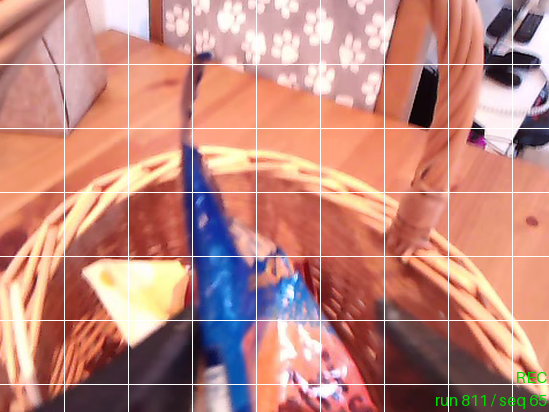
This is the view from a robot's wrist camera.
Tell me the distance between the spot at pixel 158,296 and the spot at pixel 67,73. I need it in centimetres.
Roughly 29.2 centimeters
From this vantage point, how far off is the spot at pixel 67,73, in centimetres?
Roughly 45.2 centimeters
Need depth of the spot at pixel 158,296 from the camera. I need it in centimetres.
Roughly 24.1 centimeters
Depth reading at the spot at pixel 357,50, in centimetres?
Roughly 47.7 centimeters
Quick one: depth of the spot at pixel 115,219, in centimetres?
Roughly 24.0 centimeters
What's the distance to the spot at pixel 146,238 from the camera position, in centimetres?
Roughly 26.4 centimeters
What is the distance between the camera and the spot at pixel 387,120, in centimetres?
Roughly 48.6 centimeters
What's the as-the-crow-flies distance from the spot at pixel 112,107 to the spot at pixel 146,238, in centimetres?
Roughly 28.0 centimeters
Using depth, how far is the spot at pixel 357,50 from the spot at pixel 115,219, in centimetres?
Roughly 31.7 centimeters
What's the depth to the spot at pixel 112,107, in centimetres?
Roughly 50.4 centimeters
